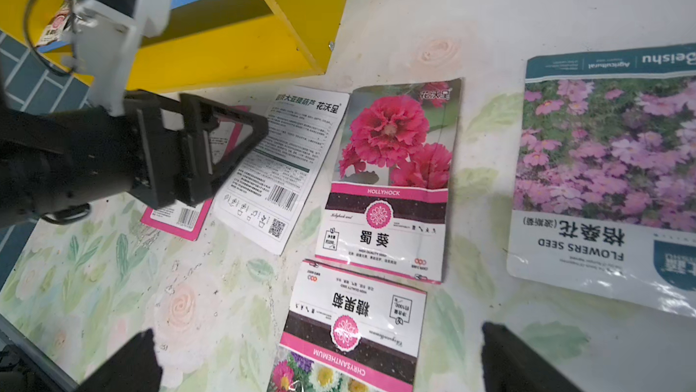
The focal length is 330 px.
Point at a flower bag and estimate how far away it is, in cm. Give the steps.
Position in the image: (626, 226)
Edges: (612, 51), (633, 302)
Span in the image = sqrt((633 - 612)^2 + (302 - 51)^2) = 252 px
Real span: about 16.6 cm
Depth = focal length * real span / span in the image = 330 * 16.6 / 252 = 21.7 cm
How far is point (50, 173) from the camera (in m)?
0.18
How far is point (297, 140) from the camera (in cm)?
36.8
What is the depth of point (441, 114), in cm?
29.8
